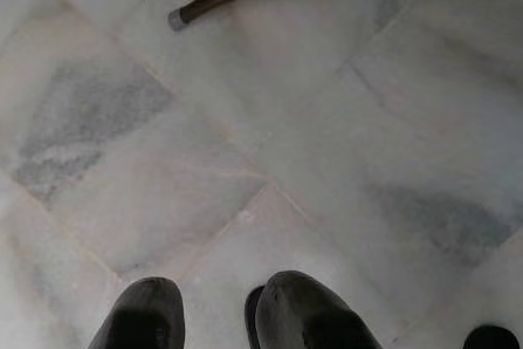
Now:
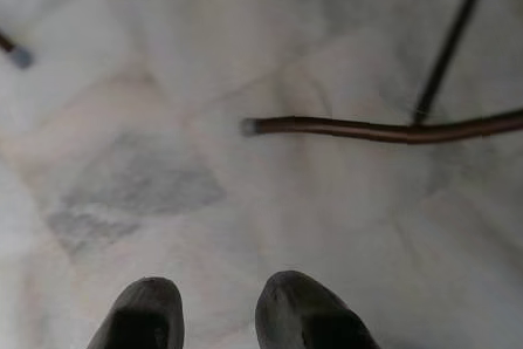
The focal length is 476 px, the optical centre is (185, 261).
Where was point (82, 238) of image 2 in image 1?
[51, 183]
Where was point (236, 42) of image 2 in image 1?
out of view
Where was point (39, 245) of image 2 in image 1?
[12, 202]
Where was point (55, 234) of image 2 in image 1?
[24, 187]
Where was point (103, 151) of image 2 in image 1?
[44, 92]
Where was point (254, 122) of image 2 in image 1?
[179, 12]
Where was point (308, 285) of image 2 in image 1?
on the gripper
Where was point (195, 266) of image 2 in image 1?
[165, 175]
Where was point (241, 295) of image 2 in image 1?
[217, 189]
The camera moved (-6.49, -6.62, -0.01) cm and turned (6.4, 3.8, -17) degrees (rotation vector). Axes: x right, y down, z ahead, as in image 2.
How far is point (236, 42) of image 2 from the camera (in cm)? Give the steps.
Same point in image 1: out of view, so can't triangulate
Depth by eye ≈ 82.4 cm
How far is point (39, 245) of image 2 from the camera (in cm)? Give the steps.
Same point in image 1: (12, 202)
Lens distortion: small
With the camera's turn undone = (12, 202) rotated by (-6.4, -3.8, 17) degrees = (-4, 201)
Parallax in y = 201 - 245 = -44 px
Pixels from centre = 201 - 261 = -60 px
Depth = (focal length · move down - pixels from centre · move ahead) / parallax = (476 · (-6.62) - (-60) · (-0.01)) / (-44) = (-3151.12 - 0.6) / (-44) = -3151.72 / (-44) = 71.6 cm
